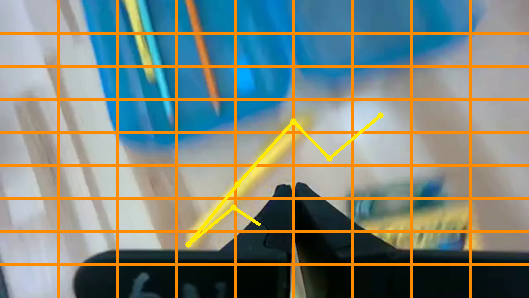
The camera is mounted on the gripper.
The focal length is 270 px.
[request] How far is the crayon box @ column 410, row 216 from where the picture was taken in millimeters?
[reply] 166 millimetres
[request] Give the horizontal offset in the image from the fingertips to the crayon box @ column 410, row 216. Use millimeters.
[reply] right by 79 millimetres
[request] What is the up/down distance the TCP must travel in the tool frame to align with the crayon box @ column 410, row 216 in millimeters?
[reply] down by 41 millimetres
